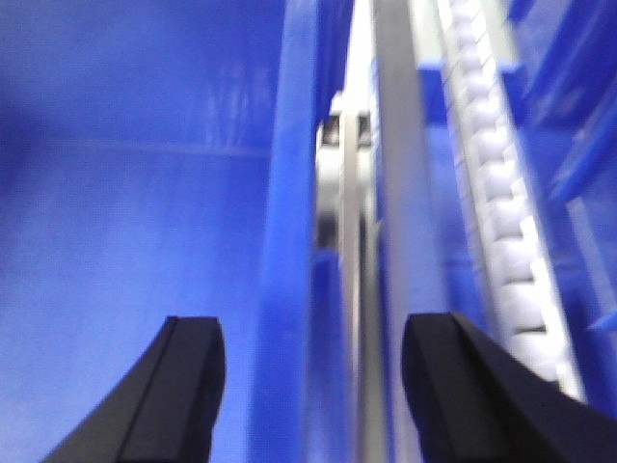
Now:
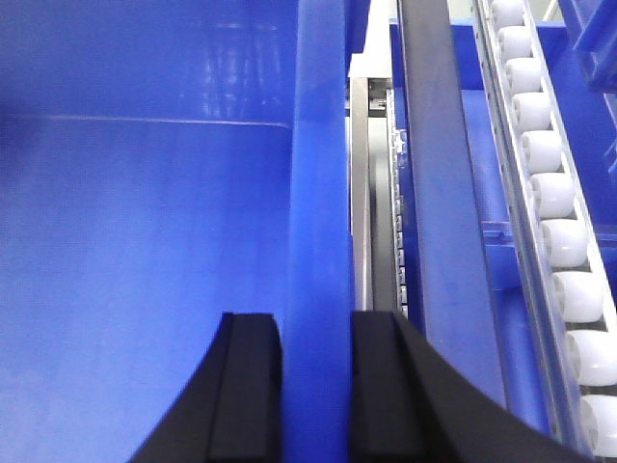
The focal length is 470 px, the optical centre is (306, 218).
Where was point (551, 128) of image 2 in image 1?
[506, 160]
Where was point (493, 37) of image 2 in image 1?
[459, 81]
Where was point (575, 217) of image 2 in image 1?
[523, 237]
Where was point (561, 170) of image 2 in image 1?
[514, 197]
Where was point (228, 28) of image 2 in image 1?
[228, 76]
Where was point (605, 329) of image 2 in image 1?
[550, 334]
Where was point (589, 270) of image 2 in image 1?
[535, 283]
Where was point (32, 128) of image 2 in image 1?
[53, 158]
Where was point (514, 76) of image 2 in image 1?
[475, 116]
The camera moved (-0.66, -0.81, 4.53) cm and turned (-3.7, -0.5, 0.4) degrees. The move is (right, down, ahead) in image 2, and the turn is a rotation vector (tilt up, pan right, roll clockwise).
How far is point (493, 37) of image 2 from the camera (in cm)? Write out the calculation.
In image 1: (459, 81)
Lens distortion: small
Without the rotation = (459, 81) rotated by (3.7, 0.5, -0.4) degrees = (466, 46)
Parallax in x = 466 - 493 = -27 px
Pixels from centre = 466 - 306 = 160 px
Depth = (focal length * move right - pixels from centre * move ahead) / parallax = (470 * (-0.66) - 160 * 4.53) / (-27) = (-310.2 - 724.8) / (-27) = -1035 / (-27) = 38.3 cm
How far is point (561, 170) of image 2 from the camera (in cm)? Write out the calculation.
In image 1: (514, 197)
Lens distortion: small
Without the rotation = (514, 197) rotated by (3.7, 0.5, -0.4) degrees = (520, 165)
Parallax in x = 520 - 561 = -41 px
Pixels from centre = 520 - 306 = 214 px
Depth = (focal length * move right - pixels from centre * move ahead) / parallax = (470 * (-0.66) - 214 * 4.53) / (-41) = (-310.2 - 969.42) / (-41) = -1279.62 / (-41) = 31.2 cm
